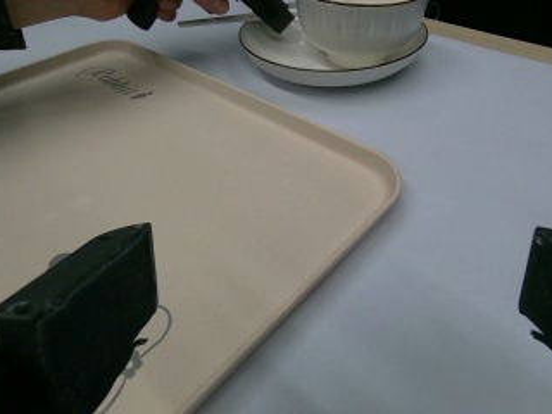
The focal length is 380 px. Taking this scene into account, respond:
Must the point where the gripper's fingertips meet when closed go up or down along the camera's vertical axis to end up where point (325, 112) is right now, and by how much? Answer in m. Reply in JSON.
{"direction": "up", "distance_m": 0.085}

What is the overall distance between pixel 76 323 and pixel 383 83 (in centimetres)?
32.5

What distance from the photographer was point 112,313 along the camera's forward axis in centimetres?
7.5

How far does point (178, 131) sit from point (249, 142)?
0.061 meters

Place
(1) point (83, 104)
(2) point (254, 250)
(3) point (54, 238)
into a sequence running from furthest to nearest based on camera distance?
1. (1) point (83, 104)
2. (3) point (54, 238)
3. (2) point (254, 250)

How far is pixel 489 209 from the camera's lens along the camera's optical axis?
0.222 meters

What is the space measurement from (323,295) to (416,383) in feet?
0.194

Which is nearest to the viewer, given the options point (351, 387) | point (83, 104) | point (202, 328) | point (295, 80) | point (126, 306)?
point (126, 306)

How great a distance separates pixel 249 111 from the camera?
313 mm

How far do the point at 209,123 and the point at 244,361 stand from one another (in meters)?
0.197

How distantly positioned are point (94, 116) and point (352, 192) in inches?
9.29

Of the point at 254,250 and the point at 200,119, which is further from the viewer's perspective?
the point at 200,119

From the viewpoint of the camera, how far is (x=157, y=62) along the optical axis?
1.261 ft

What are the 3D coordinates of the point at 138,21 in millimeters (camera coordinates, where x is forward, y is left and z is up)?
(359, 128, 174)

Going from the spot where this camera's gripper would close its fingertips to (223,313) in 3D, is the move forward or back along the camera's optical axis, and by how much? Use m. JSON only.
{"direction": "forward", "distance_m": 0.079}

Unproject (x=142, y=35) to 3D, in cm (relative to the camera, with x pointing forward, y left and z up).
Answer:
(45.7, 15.9, 20.5)

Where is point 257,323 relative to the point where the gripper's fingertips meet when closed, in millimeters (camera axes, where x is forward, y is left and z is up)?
(73, 25, -51)

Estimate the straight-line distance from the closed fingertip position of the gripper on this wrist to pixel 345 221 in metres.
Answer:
0.115

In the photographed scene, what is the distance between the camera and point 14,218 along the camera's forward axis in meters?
0.253

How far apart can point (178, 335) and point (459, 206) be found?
0.585 ft

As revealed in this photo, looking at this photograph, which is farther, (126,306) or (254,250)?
(254,250)

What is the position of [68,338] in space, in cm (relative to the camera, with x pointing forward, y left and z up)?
(6.3, 3.4, -2.2)

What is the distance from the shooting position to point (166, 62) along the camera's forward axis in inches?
14.76

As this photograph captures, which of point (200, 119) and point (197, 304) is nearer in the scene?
point (197, 304)

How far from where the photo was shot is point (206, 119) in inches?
12.28

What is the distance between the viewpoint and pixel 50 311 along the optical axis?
60mm

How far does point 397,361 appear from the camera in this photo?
166mm
